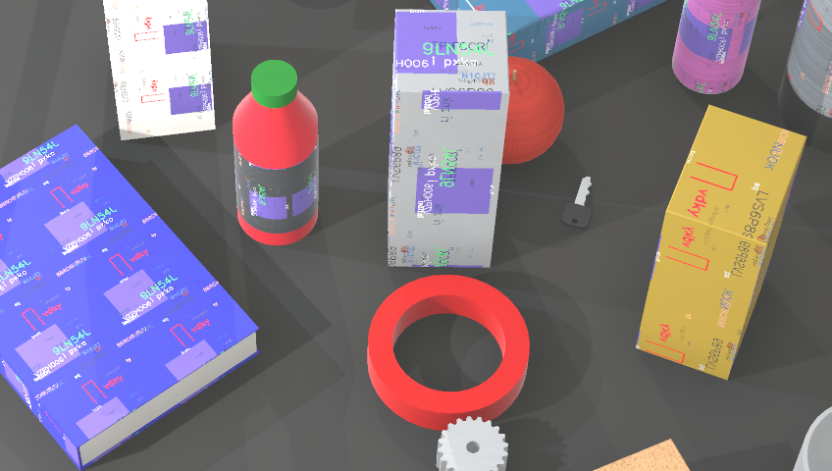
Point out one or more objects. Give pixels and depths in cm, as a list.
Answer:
- key (578, 208): 161.9 cm
- bottle (276, 157): 150.9 cm

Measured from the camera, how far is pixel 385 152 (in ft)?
5.39

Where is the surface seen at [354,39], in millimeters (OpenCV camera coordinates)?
(-46, -146, 1701)

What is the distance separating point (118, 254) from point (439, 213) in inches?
8.65

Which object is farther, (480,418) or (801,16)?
(801,16)

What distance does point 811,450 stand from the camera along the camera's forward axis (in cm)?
144.7

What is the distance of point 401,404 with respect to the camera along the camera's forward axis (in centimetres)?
150.9

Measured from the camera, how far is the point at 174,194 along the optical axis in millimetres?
1617

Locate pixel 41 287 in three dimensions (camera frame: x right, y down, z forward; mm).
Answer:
(-251, 35, 1532)

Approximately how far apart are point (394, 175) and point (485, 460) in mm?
195

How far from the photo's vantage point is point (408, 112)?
1.44 metres

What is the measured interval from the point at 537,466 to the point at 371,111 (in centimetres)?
31.1

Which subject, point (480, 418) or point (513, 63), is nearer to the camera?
point (480, 418)

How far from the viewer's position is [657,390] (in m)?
1.54

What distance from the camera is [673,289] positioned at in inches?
58.51

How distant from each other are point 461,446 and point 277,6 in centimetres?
40.8

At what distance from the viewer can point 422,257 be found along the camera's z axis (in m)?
1.58
